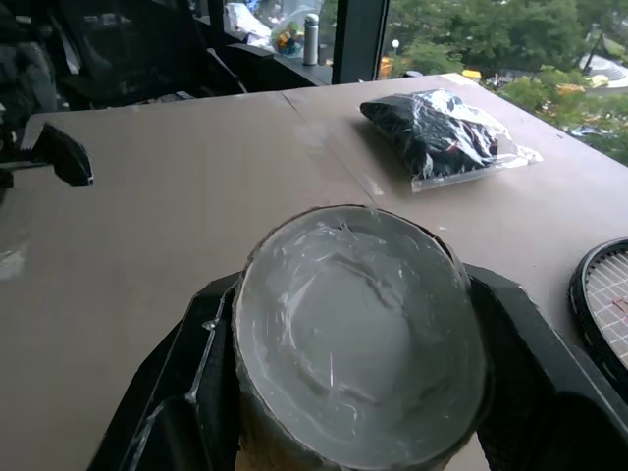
Operator: I want to know how far point (384,224) is from the camera. (Unit: centimeters)
Robot: 8.6 cm
Operator: depth from camera for point (299,382)
(Unit: centimeters)
Robot: 6.9 cm
Operator: So is point (557,250) further from the camera than 20 cm, would you say?
Robot: Yep
Operator: What's the depth of point (402,129) in this frame? (Unit: centimeters)
Robot: 47.4 cm
